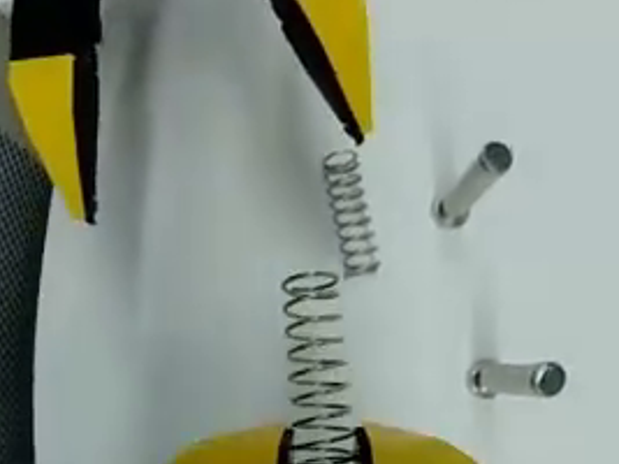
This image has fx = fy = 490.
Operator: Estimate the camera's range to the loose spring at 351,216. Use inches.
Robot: About 8.3 inches
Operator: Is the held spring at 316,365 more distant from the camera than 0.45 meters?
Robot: No
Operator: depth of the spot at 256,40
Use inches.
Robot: About 9.5 inches
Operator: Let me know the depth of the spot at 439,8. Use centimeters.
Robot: About 25.0 centimeters
